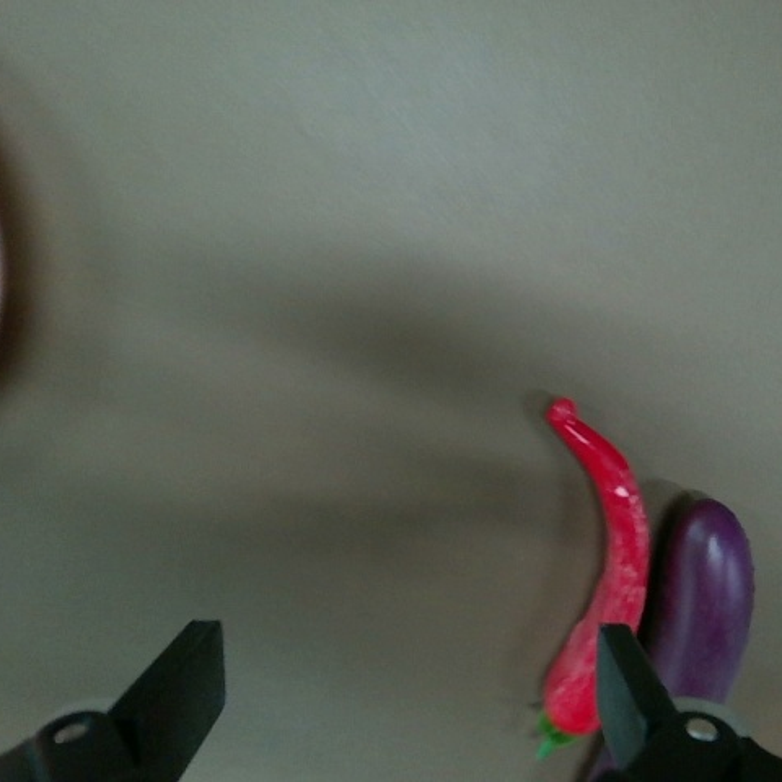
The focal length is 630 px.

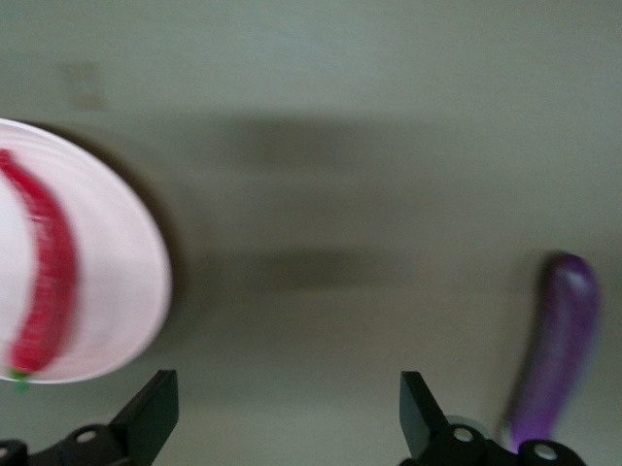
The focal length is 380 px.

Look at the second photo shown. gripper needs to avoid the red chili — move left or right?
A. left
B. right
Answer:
B
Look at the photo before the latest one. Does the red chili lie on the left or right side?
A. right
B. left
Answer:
A
